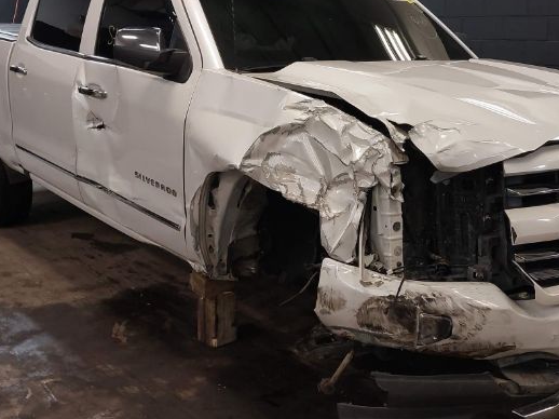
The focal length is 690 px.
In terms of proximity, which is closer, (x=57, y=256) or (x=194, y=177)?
(x=194, y=177)

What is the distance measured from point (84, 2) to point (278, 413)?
267 centimetres

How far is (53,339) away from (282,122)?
202 centimetres

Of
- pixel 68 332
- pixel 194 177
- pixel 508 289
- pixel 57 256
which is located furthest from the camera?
pixel 57 256

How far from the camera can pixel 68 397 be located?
3.20 metres

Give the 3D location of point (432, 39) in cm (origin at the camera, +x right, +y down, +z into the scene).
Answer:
(89, -99, 393)

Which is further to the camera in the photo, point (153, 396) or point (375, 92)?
point (153, 396)

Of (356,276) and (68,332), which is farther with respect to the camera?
(68,332)

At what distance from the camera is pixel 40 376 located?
11.2ft

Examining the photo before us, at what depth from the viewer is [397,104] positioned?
7.77 ft

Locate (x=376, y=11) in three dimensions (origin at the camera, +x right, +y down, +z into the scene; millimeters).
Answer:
(549, -1127, 3847)

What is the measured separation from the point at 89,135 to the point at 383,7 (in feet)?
5.95

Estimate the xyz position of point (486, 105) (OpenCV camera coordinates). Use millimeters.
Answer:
(753, -380, 2440)

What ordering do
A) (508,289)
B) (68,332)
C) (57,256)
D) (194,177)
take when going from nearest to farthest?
(508,289) < (194,177) < (68,332) < (57,256)

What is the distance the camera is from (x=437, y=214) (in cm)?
233

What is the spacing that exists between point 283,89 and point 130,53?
0.87 metres

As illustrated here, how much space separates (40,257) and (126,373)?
78.1 inches

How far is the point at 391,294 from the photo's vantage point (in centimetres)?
226

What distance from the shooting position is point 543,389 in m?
2.33

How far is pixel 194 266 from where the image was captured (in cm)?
326

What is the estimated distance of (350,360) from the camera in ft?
8.59

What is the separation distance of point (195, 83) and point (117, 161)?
2.64 feet

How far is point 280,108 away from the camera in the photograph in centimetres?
256
